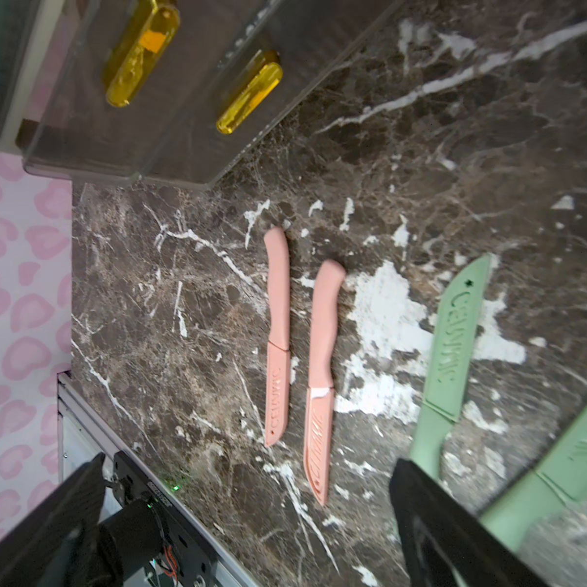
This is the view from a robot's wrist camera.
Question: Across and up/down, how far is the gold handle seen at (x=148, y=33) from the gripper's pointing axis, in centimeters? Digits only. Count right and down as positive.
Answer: -3.9, -11.6

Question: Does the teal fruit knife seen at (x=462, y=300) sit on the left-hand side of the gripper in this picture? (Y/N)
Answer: N

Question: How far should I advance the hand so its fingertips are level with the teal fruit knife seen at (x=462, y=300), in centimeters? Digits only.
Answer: 9.7

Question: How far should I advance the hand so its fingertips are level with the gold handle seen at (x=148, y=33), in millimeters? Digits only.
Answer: 95

